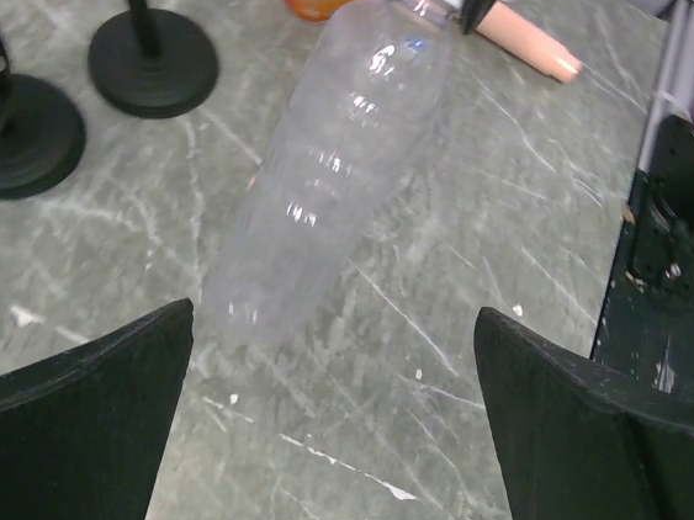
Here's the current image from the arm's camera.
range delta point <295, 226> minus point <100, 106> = -0.20 m
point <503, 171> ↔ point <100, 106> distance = 0.36 m
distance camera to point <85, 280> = 0.36 m
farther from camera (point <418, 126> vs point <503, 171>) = point <503, 171>
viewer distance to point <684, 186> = 0.44 m
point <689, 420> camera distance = 0.06 m
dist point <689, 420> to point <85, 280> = 0.38 m
